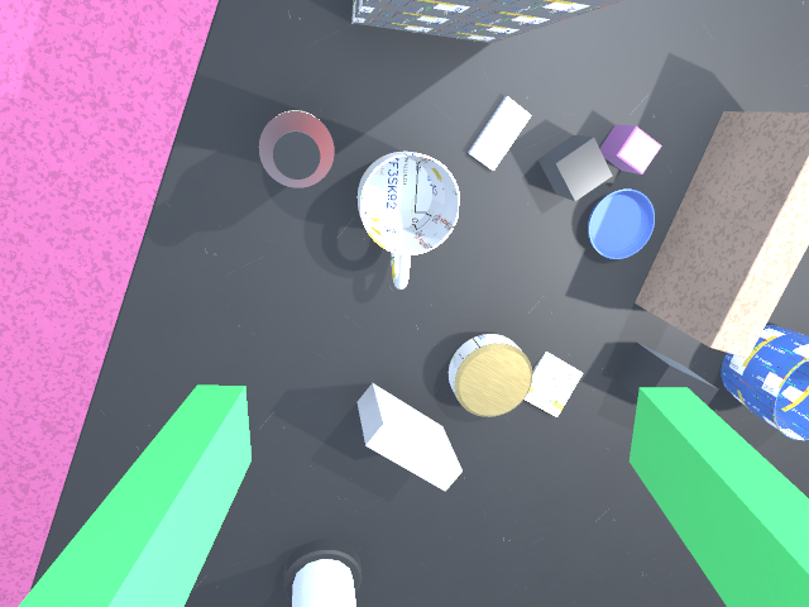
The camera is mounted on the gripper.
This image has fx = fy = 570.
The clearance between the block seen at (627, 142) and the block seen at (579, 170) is 1.3 cm.
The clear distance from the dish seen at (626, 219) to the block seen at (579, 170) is 2.5 cm.
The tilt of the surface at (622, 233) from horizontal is 0 deg.
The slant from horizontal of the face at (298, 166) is 0 deg.
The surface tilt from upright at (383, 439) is 90 deg.
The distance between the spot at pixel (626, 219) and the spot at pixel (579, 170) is 10.1 cm.
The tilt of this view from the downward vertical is 22 deg.
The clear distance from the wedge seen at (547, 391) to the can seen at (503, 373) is 0.8 cm.
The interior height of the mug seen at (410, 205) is 7.0 cm.
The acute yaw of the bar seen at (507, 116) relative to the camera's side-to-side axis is 56 deg.
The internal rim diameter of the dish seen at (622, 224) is 6.9 cm.
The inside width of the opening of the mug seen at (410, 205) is 8.1 cm.
